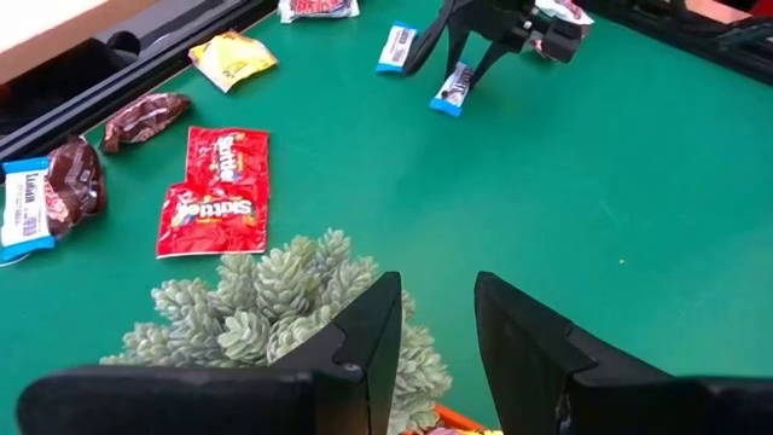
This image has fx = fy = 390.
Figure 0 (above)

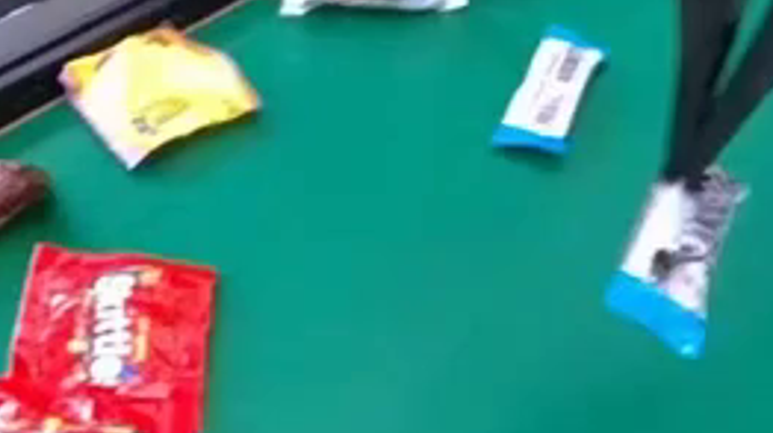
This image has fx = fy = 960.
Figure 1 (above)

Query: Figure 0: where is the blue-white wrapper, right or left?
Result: left
